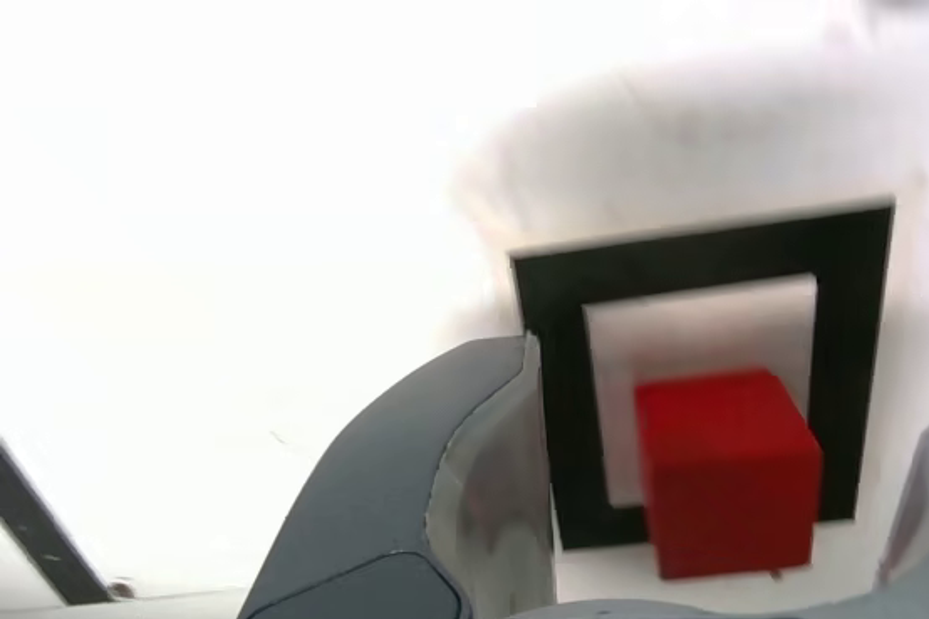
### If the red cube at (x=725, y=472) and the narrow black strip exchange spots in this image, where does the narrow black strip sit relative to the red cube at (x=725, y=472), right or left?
right

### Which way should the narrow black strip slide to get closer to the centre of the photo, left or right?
right

